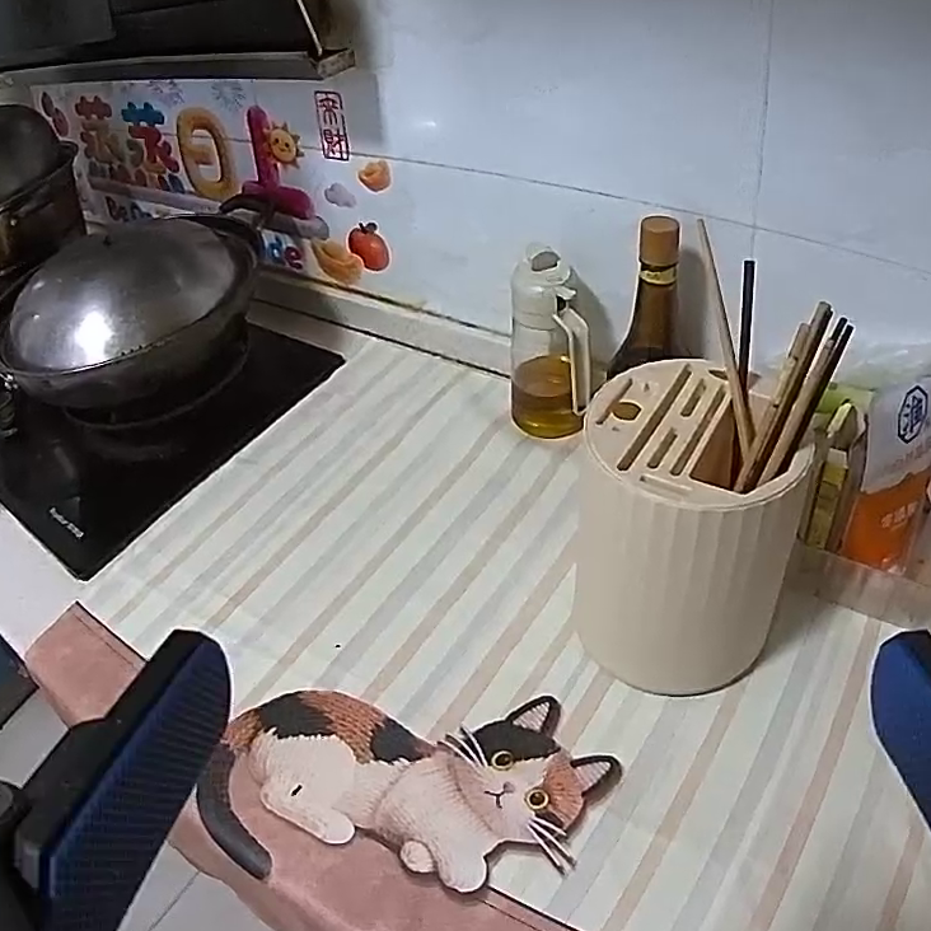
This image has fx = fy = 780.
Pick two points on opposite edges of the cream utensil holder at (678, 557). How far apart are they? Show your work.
Physical span ≈ 23.6 cm
Edges: (656, 691), (712, 366)
Span in pixels = √((712 - 656)² + (691 - 366)²) = 330 px
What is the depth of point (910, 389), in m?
0.535
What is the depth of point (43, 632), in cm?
58.0
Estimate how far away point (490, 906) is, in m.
0.422
